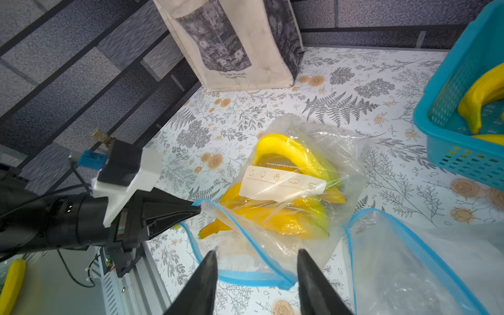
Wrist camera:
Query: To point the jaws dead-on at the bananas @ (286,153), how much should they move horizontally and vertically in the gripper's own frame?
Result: Go 53mm to the right and 40mm down.
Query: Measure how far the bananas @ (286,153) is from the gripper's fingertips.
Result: The bananas @ (286,153) is 224mm away.
